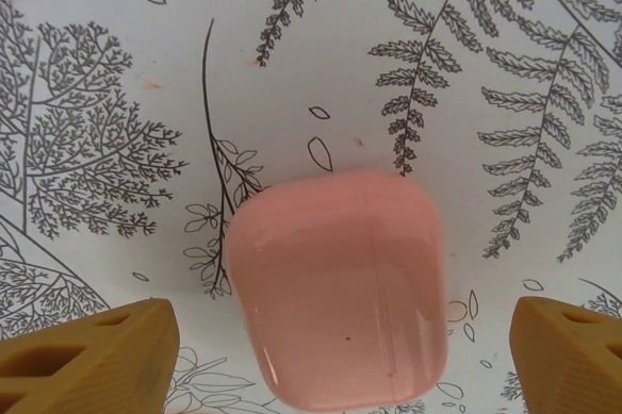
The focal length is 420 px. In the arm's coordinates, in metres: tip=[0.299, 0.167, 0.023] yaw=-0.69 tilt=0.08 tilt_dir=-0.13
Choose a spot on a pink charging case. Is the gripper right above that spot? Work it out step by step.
Pink charging case: at (336, 290)
Where the gripper would land: (344, 319)
Offset right in the picture ≈ -0.002 m
Offset up in the picture ≈ 0.012 m
Picture right, in the arm's axes = (cos(yaw), sin(yaw)) = (cos(-0.69), sin(-0.69)) = (0.771, -0.637)
Picture up, in the arm's axes = (-sin(yaw), cos(yaw)) = (0.637, 0.771)
Move = offset right · picture right + offset up · picture up = -0.002 · (0.771, -0.637) + 0.012 · (0.637, 0.771) = (0.006, 0.011) m
Goal = tip + move = (0.299, 0.167) + (0.006, 0.011) = (0.305, 0.178) m
Distance to move = √(0.006² + 0.011²) = 0.013 m
Lined up (within 0.02 m)? 0.013 < 0.02, so yes
